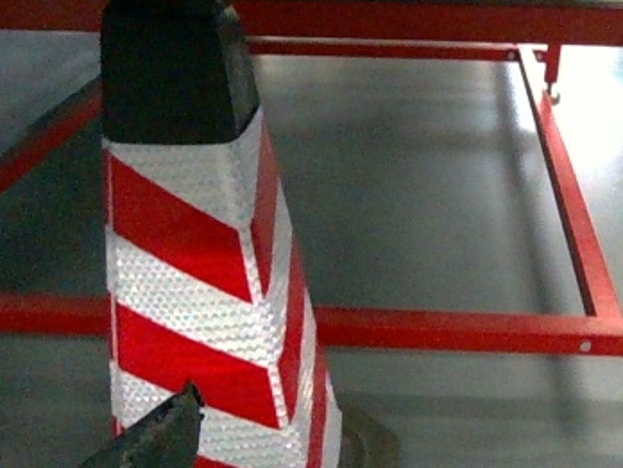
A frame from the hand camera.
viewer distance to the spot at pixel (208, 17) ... 531 mm
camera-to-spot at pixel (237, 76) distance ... 567 mm
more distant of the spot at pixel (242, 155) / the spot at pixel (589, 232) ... The spot at pixel (589, 232)
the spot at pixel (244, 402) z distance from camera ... 643 mm
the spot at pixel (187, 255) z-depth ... 592 mm
